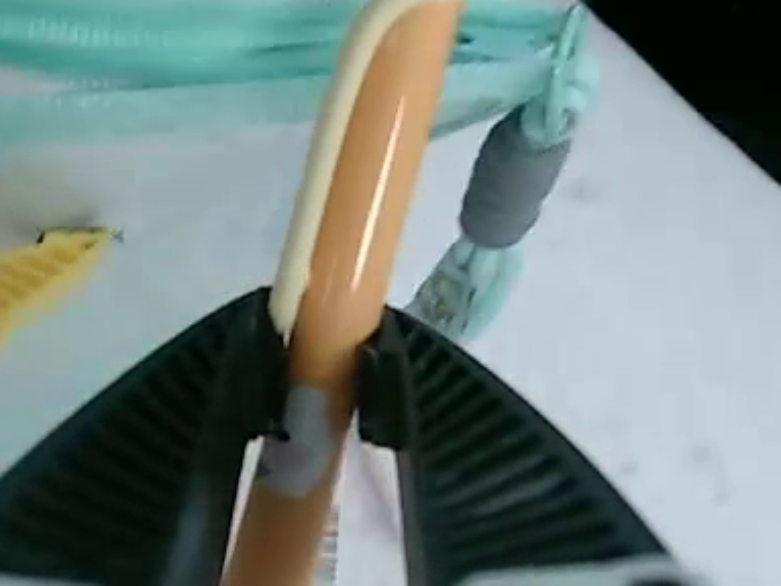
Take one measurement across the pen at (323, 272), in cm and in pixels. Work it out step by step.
Real size ≈ 1.6 cm
Edges: (282, 262), (389, 290)
Size in the image = √((389 − 282)² + (290 − 262)²) = 111 px
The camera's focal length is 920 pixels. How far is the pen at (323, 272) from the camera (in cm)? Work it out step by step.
Depth = focal length × real size ÷ size in the image = 920 × 1.6 ÷ 111 = 13.3 cm
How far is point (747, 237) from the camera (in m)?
0.470
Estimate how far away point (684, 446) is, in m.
0.406
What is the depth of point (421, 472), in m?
0.099
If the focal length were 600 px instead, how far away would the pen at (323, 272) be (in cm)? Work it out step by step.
Depth = focal length × real size ÷ size in the image = 600 × 1.6 ÷ 111 = 8.6 cm
